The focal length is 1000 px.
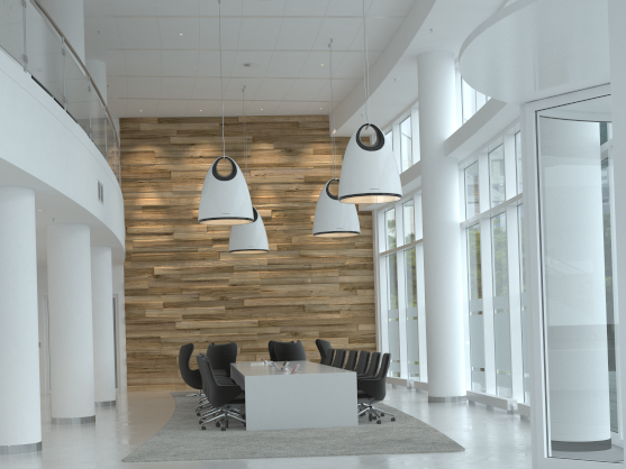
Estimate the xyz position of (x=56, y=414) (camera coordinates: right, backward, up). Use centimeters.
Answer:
(-394, -1518, -277)

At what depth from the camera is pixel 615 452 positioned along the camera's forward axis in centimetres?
755

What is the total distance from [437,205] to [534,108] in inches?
364

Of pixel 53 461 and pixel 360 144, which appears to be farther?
pixel 360 144

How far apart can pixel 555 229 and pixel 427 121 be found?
9.82 meters

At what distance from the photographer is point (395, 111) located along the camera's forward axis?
22419 mm

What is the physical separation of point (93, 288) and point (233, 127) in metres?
7.22

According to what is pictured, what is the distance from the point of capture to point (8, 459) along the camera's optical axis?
10.8 meters

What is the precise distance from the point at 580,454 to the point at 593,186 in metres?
2.12

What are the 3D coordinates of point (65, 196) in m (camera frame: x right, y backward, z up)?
(-3.11, -12.66, 0.47)

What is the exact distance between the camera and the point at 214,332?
24339 mm

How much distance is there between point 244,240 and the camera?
21341 millimetres

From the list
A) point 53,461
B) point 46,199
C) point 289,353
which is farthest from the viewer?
point 289,353

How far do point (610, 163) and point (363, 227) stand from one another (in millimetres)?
17159

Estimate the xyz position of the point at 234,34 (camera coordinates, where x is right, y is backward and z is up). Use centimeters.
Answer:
(-141, -1827, 358)

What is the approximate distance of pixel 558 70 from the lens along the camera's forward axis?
7306 millimetres

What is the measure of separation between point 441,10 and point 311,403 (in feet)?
21.1

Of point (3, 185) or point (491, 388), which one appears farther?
point (491, 388)

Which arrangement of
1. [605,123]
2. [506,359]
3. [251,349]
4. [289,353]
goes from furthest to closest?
1. [251,349]
2. [289,353]
3. [506,359]
4. [605,123]

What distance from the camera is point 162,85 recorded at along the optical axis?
21753 millimetres

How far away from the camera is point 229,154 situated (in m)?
24.8

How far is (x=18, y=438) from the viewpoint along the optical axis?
37.2ft

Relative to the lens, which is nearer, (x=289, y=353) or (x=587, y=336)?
(x=587, y=336)
